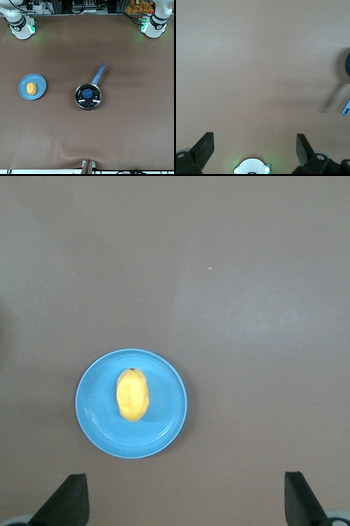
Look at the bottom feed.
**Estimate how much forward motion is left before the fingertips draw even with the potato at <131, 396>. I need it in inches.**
The potato at <131, 396> is 15.3 in ahead.

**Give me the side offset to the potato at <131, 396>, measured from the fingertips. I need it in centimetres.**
11.3 cm to the left to line up with the potato at <131, 396>.

